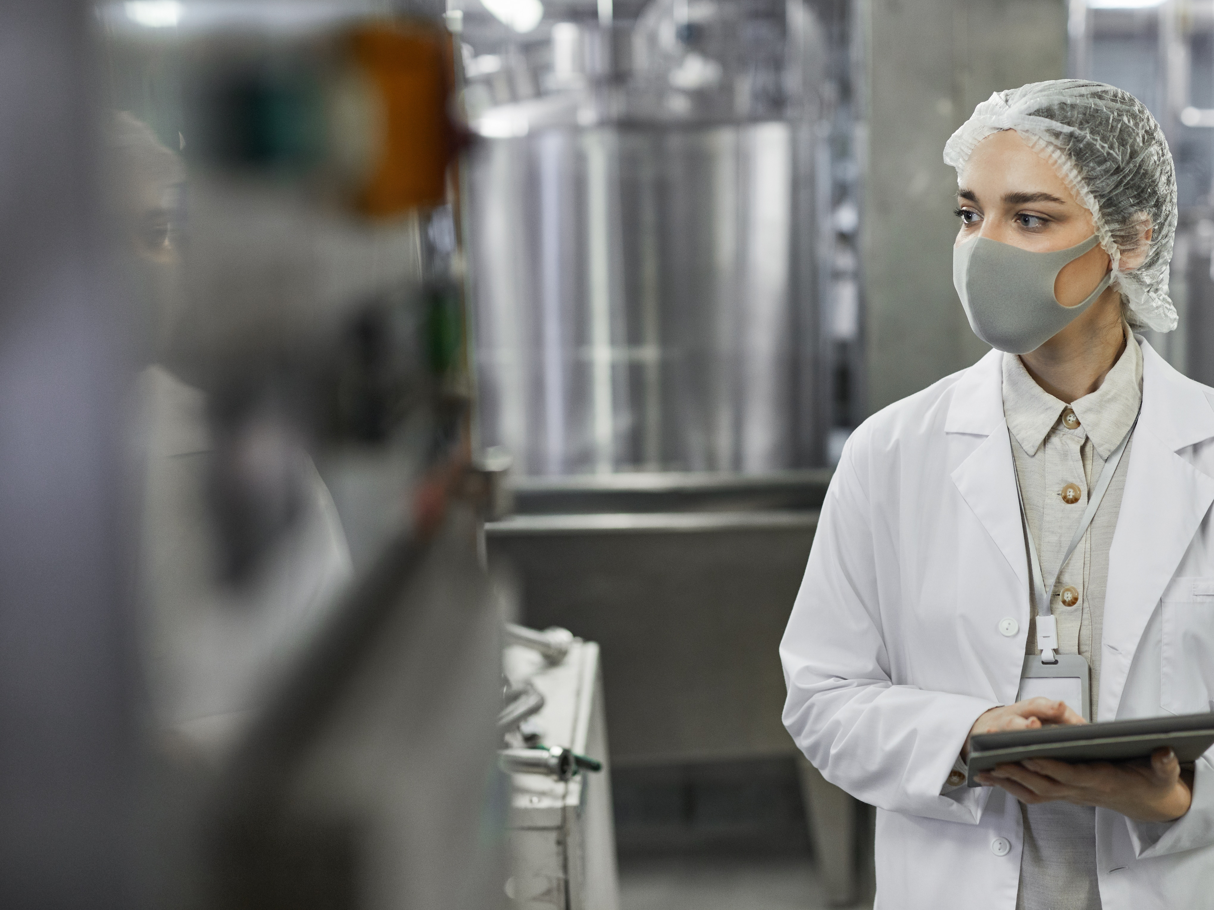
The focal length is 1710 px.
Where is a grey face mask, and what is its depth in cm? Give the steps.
Location: (1015, 292)
Opposite edges: (951, 280), (1090, 303)
Apparent span = sqrt((1090 - 951)^2 + (303 - 280)^2) = 141 px
True span: about 13.3 cm
Depth = focal length * true span / apparent span = 1710 * 13.3 / 141 = 161.3 cm
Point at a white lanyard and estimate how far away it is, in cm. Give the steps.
Location: (1033, 558)
Opposite edges: (1039, 653), (1134, 418)
Apparent span = sqrt((1134 - 1039)^2 + (653 - 418)^2) = 253 px
True span: about 24.1 cm
Depth = focal length * true span / apparent span = 1710 * 24.1 / 253 = 162.9 cm
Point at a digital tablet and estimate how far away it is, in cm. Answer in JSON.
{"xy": [1100, 741], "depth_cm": 146.3}
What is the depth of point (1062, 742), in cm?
145.7
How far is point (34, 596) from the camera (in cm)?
85.5
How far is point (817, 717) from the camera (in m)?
1.673
